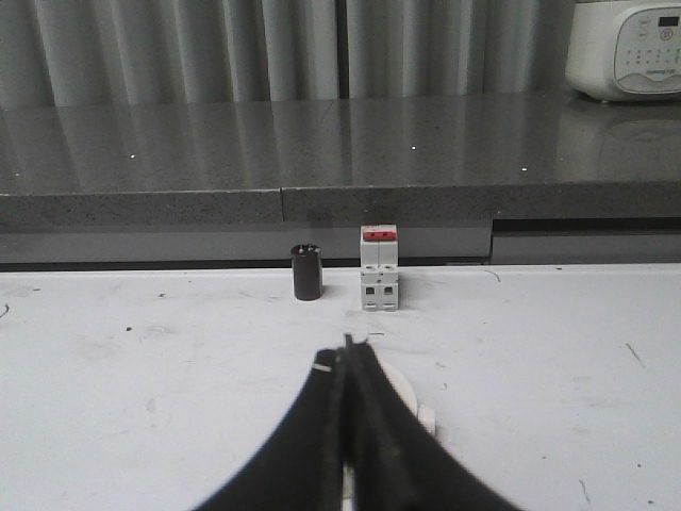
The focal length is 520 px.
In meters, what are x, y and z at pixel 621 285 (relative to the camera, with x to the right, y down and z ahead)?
(0.286, 0.043, 0.530)

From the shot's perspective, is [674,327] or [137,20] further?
[137,20]

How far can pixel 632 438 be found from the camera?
1.140 ft

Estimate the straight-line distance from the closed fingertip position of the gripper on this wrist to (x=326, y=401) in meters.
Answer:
0.03

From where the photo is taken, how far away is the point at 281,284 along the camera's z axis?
56.4 cm

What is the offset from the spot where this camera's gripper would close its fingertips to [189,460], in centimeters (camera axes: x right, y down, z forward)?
(-10.0, 11.1, 23.1)

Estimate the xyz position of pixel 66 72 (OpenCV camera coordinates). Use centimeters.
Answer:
(-60.2, -37.8, 117.6)

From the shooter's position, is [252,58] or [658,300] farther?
[252,58]

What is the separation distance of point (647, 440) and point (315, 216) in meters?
0.36

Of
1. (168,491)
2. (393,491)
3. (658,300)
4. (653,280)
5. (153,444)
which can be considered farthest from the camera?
(653,280)

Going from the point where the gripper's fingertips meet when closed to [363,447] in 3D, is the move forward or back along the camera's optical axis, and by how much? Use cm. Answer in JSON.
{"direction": "back", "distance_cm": 4.0}

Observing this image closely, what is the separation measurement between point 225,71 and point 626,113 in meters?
0.80

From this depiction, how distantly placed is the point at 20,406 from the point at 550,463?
1.257 feet

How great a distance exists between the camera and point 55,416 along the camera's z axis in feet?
1.28

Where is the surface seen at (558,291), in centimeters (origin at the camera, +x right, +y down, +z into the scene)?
(22.0, 4.8, 52.5)

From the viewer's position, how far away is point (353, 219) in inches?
22.37

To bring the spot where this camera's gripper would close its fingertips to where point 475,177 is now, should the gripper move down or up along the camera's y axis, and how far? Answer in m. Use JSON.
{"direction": "up", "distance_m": 0.103}

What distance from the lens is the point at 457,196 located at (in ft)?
1.79

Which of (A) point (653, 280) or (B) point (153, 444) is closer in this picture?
(B) point (153, 444)

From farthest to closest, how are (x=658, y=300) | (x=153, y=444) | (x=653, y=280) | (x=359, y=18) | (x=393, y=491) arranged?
(x=359, y=18)
(x=653, y=280)
(x=658, y=300)
(x=153, y=444)
(x=393, y=491)

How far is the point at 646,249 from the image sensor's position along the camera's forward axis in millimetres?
570

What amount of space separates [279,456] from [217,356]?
398 millimetres

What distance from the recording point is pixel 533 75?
1.13m

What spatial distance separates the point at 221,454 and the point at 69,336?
22.7 cm

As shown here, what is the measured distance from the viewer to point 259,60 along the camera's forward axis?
115.9 cm

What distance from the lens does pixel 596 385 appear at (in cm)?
39.5

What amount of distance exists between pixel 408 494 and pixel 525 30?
1.19 meters
